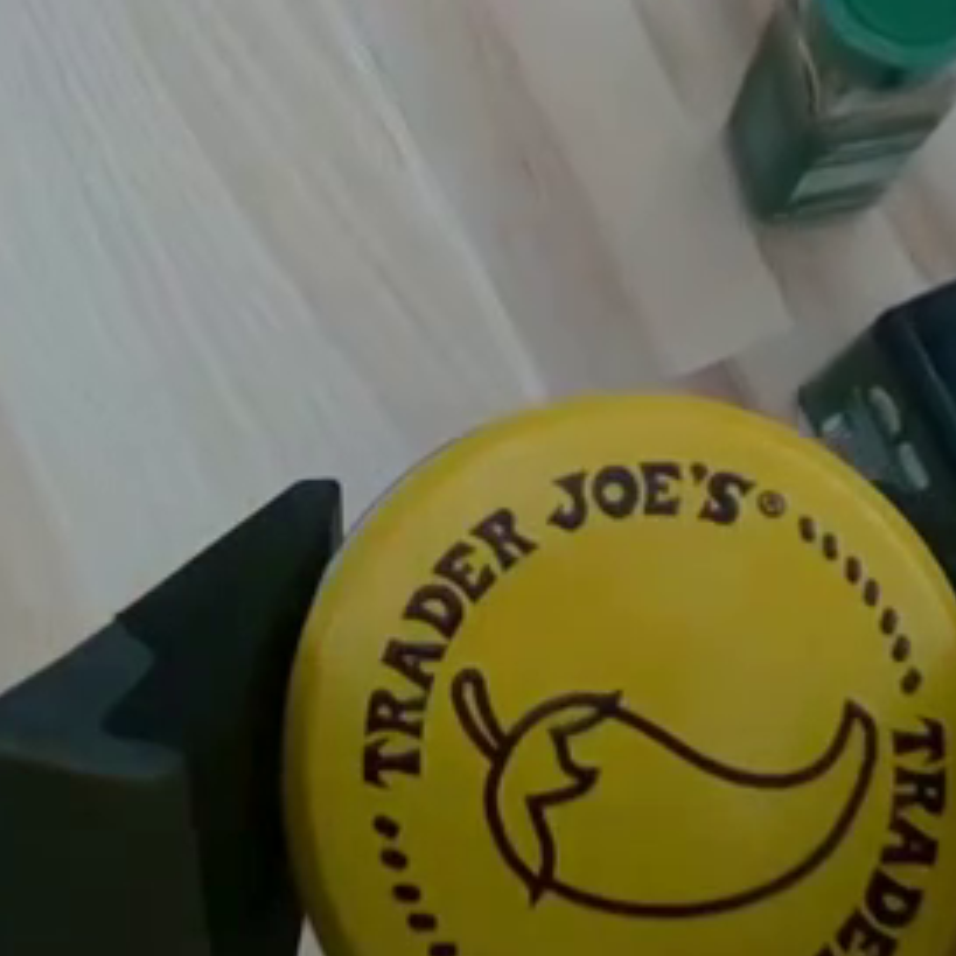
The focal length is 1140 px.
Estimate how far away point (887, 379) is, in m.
0.286
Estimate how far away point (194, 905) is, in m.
0.061
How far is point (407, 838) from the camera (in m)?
0.070
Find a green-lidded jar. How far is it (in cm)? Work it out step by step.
Position in the image: (880, 26)
Edges: (769, 31), (948, 112)
Apparent span = sqrt((948 - 769)**2 + (112 - 31)**2) = 196 px
True span ~ 5.1 cm
Distance from the camera = focal length * true span / apparent span = 1140 * 5.1 / 196 = 29.7 cm
